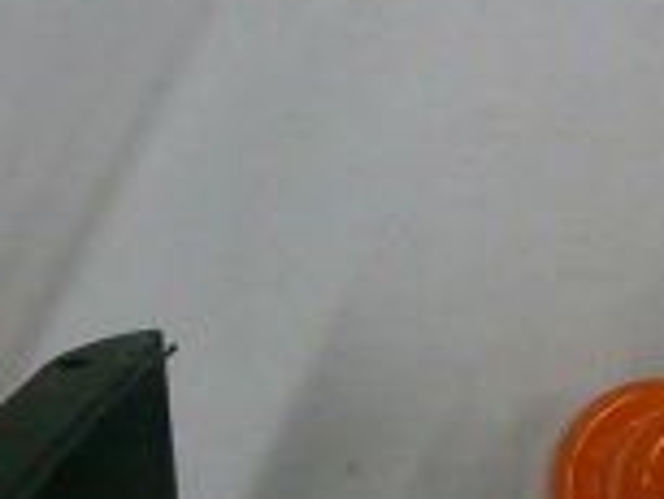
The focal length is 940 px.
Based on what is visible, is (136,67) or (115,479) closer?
(115,479)

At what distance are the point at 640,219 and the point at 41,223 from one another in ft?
0.270

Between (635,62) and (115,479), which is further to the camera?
(635,62)

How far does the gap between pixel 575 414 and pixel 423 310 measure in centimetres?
2.4

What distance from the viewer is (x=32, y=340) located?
5.18 inches

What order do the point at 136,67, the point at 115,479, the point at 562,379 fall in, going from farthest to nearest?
the point at 136,67 > the point at 562,379 > the point at 115,479

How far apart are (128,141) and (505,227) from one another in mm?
54

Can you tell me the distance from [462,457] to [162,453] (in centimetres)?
4.5

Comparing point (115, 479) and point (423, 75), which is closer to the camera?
point (115, 479)

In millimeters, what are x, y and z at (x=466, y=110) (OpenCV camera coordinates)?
(19, -19, 131)

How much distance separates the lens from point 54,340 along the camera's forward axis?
0.430ft

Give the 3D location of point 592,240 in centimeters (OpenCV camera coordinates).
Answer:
(3.5, -0.1, 12.4)

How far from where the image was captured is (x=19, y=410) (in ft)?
0.263

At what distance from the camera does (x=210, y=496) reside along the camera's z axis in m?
0.122

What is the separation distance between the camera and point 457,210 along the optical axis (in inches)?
5.02

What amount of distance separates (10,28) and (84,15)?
0.011 meters

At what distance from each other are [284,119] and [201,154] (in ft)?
0.041

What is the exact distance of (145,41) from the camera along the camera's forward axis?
0.462 ft

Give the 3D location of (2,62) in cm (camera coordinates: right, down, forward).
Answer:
(-4.7, -2.7, 14.3)

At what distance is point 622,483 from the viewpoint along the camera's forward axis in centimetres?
8.5

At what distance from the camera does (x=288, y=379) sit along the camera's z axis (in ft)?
0.410

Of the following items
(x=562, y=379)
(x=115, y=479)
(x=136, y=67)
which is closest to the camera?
(x=115, y=479)

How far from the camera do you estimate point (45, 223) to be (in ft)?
0.446
